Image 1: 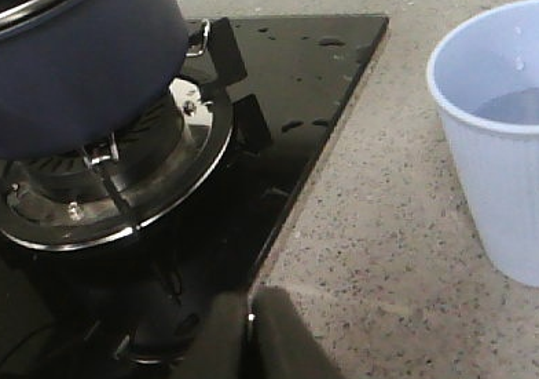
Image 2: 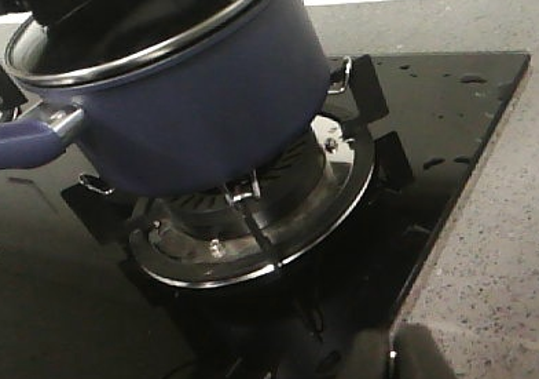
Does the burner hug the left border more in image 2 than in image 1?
No
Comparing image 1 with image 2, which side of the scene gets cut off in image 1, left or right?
Left
